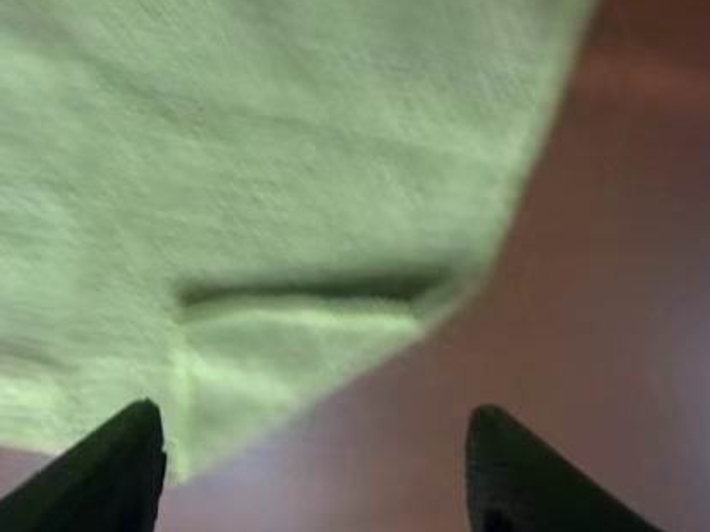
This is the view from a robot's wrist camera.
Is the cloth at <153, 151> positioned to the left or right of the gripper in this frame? left
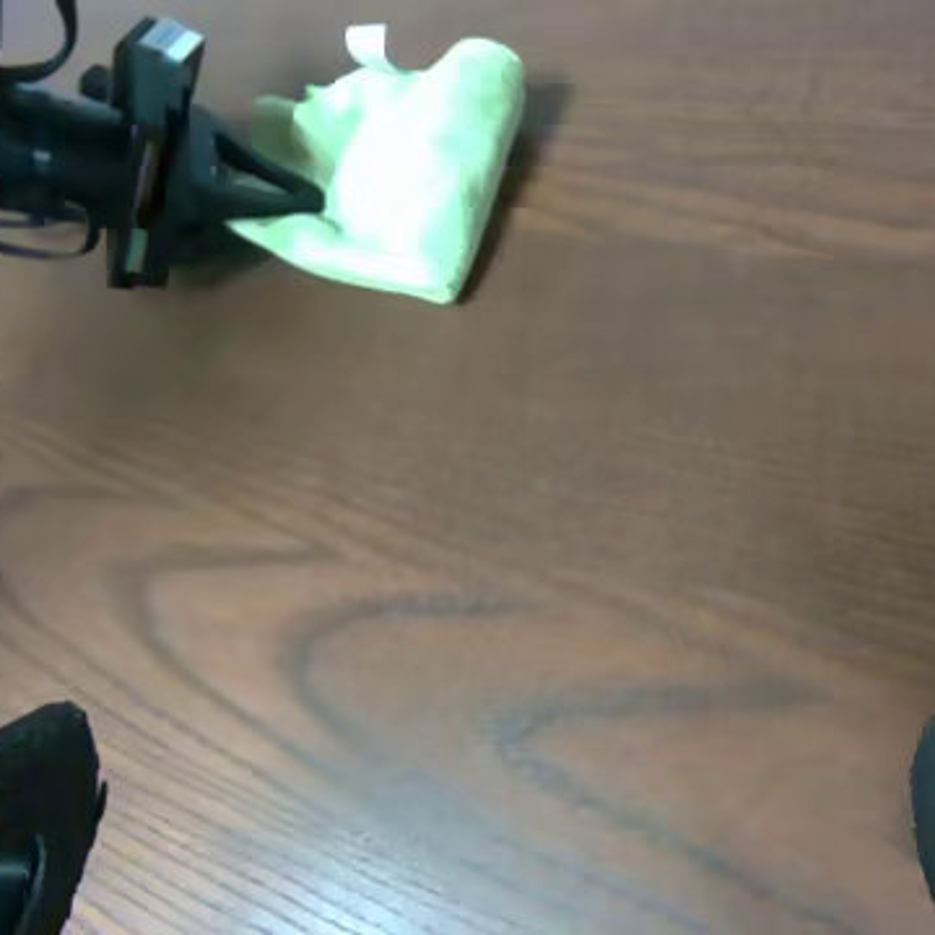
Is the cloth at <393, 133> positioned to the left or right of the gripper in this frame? left
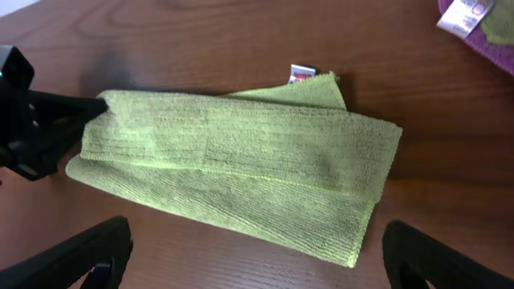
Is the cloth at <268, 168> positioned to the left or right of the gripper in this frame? right
